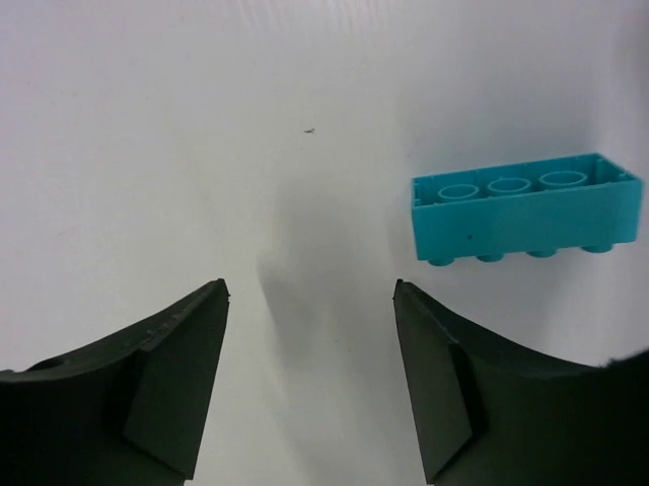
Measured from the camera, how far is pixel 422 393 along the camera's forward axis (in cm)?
11.1

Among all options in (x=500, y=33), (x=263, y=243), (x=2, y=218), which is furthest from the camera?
(x=2, y=218)

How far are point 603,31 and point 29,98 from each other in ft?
0.699

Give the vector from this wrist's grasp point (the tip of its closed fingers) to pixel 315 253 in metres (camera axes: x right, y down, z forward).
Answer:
(0.001, -0.014, 0.023)

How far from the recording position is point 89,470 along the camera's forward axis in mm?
68

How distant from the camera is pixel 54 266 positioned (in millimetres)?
207

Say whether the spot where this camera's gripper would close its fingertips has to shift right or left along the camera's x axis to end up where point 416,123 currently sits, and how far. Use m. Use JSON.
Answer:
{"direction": "right", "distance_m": 0.038}

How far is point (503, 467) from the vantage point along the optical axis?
6.6cm

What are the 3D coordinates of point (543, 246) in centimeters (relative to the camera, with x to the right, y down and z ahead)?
(6.5, 0.1, 12.0)

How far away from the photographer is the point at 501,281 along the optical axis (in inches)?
6.36

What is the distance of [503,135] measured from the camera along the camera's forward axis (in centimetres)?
13.7

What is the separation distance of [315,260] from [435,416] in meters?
0.091

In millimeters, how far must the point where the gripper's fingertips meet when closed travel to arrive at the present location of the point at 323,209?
35

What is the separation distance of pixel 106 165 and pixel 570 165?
0.183 m

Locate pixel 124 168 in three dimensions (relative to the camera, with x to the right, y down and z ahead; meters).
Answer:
(-0.089, -0.033, 0.172)

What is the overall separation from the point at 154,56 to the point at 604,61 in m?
0.153

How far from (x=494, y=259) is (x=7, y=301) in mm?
260

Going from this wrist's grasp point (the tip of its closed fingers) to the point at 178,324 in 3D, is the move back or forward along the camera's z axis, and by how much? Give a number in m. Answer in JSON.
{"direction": "back", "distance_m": 0.047}

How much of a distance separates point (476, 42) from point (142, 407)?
138mm

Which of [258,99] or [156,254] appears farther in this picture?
[156,254]

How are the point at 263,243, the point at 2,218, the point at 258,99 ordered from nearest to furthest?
the point at 258,99, the point at 263,243, the point at 2,218

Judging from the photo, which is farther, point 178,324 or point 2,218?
point 2,218

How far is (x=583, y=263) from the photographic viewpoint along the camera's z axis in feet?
0.498

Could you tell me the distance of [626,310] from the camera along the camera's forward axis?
15.7cm

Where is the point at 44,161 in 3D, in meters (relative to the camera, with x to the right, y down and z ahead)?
(-0.129, -0.037, 0.178)

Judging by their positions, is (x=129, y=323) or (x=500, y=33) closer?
(x=500, y=33)

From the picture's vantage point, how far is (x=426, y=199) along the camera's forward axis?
14.0 cm
